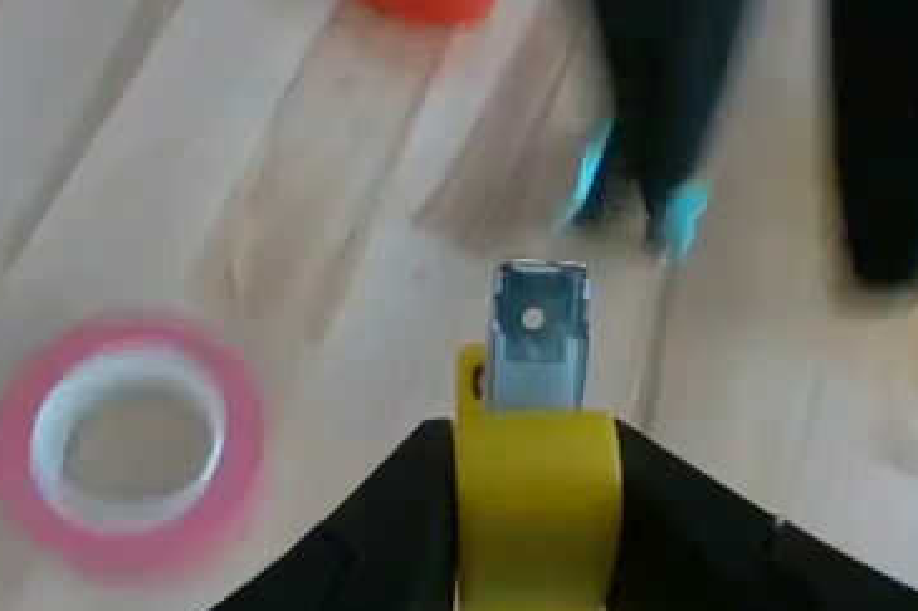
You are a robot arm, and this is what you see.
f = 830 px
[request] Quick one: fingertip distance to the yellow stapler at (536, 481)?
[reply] Approximately 2.0cm
